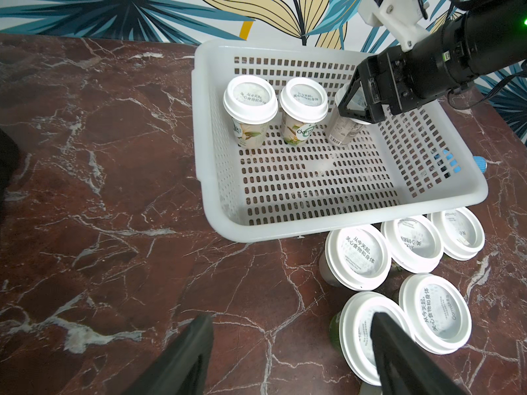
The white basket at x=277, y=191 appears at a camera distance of 32.8 centimeters.
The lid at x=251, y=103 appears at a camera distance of 30.2 centimeters.
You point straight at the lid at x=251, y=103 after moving 5.4 centimeters to the left and 5.7 centimeters up.
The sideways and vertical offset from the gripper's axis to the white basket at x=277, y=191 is 2.0 centimeters to the left and 5.4 centimeters down.
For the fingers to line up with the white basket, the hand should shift 2.0 centimeters to the left.
